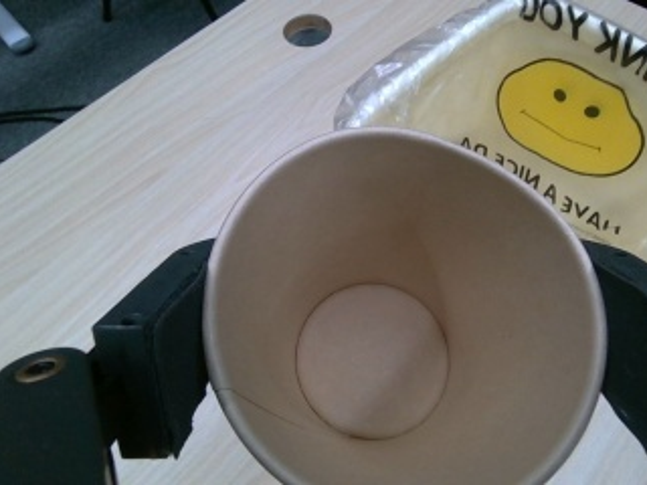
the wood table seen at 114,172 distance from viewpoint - 39cm
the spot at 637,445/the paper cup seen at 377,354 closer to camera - the paper cup seen at 377,354
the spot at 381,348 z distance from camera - 14cm
